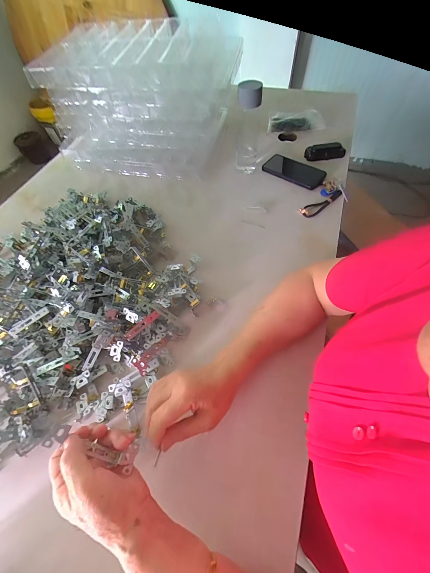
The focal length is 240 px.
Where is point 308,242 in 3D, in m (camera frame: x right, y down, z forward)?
(0.225, -0.105, 0.571)

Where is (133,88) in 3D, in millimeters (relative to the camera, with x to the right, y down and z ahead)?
(-183, -447, 536)

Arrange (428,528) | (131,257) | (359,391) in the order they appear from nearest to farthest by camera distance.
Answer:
1. (428,528)
2. (359,391)
3. (131,257)

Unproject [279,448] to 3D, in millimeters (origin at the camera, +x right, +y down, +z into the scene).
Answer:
(108, 272, 399)

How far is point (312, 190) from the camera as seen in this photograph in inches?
25.62

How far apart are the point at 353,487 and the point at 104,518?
9.30 inches

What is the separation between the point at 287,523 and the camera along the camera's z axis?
33.3 cm

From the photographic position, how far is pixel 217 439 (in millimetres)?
409

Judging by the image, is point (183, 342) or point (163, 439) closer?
point (163, 439)

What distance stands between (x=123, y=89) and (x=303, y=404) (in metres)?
0.758

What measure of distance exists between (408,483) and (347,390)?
85mm

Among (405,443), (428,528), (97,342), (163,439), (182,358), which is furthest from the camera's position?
(182,358)

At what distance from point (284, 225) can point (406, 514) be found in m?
0.524

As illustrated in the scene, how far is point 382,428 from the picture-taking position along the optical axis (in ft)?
0.730

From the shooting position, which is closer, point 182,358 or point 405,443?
point 405,443

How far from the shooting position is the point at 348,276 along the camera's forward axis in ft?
1.086

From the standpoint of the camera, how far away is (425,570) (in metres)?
0.160

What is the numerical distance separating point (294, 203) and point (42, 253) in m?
0.610

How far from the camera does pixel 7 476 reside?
360 mm

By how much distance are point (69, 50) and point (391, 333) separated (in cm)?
91.4

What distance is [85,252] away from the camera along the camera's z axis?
19.22 inches

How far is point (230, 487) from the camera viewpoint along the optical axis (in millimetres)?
368

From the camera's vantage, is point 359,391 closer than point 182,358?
Yes
